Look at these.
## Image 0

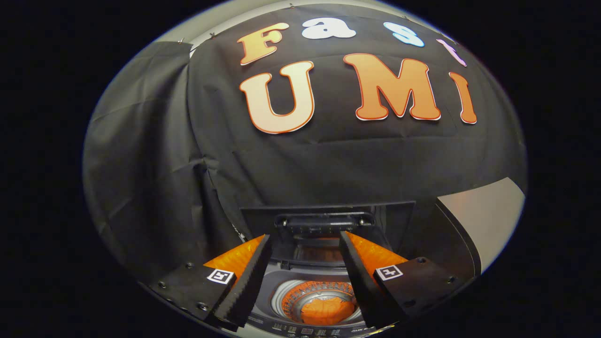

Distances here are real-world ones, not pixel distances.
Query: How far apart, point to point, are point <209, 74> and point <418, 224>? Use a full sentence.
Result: Measured in 3D, the distance from point <209, 74> to point <418, 224> is 1.406 meters.
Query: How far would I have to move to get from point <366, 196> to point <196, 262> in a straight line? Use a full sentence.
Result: A string stretched from point <366, 196> to point <196, 262> would measure 0.916 meters.
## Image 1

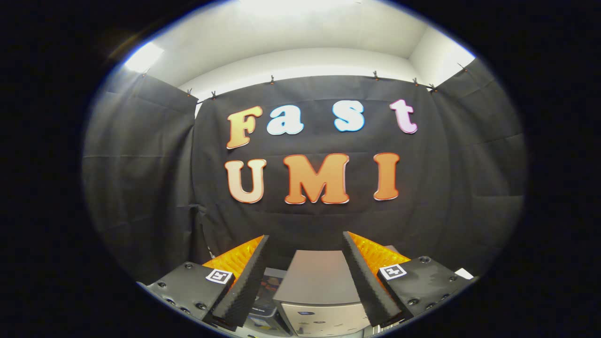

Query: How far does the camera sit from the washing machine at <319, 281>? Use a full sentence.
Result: The camera sees the washing machine at <319, 281> at a depth of 0.339 meters.
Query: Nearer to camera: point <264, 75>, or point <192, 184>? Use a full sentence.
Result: The nearer to the camera, of point <264, 75> and point <192, 184>, is point <192, 184>.
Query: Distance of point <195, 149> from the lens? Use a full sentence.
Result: The depth of point <195, 149> is 0.943 meters.
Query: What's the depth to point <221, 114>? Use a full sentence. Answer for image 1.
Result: The estimated depth of point <221, 114> from the camera is 1.022 meters.
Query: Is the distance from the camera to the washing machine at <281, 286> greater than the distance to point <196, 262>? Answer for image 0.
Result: Nope.
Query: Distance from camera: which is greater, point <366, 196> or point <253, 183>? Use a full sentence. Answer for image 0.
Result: Of point <366, 196> and point <253, 183>, the camera is farther from point <253, 183>.
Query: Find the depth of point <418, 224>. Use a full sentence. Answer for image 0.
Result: As far as I can tell, point <418, 224> is 0.601 meters from the camera.
